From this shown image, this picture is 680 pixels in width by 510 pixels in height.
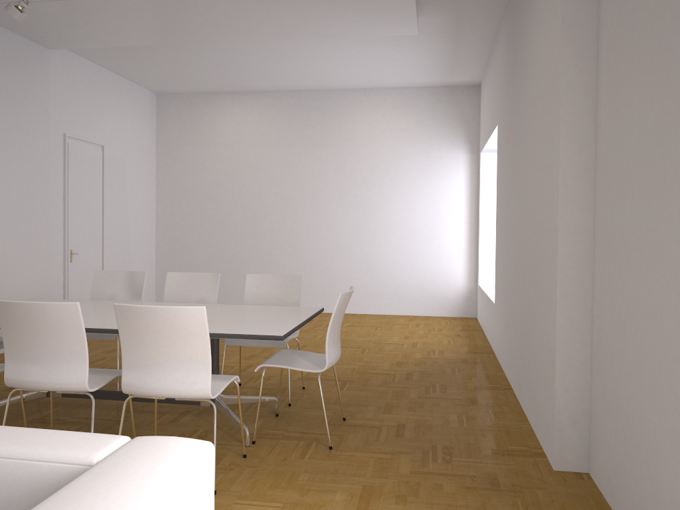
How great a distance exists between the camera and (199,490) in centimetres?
116

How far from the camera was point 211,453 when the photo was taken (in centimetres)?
122

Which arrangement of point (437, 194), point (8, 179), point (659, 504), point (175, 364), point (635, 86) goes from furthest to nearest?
point (437, 194), point (8, 179), point (175, 364), point (635, 86), point (659, 504)

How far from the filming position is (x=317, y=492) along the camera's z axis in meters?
2.91

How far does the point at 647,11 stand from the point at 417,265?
22.2 feet

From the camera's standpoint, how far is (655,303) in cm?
227

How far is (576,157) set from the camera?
3163 mm

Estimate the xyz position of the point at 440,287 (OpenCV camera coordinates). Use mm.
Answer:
(1535, 690, 8985)

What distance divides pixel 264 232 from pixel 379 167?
209 cm

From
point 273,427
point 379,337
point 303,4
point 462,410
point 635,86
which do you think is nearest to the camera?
point 635,86

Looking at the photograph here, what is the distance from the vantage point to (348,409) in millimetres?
4270

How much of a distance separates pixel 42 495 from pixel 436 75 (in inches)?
313

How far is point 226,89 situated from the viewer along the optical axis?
9.27 metres

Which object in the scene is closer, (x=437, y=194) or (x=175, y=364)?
(x=175, y=364)

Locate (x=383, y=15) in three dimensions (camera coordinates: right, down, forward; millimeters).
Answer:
(409, -2137, 5541)

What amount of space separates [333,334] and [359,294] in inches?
221

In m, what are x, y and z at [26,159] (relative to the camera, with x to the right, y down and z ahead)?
(-3.39, -0.90, 6.37)

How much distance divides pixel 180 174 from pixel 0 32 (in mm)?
3872

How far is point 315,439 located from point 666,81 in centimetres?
270

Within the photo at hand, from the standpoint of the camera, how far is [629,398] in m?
2.55

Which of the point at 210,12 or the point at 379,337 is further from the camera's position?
the point at 379,337

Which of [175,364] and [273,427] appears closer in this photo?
[175,364]

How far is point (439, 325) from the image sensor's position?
26.6ft
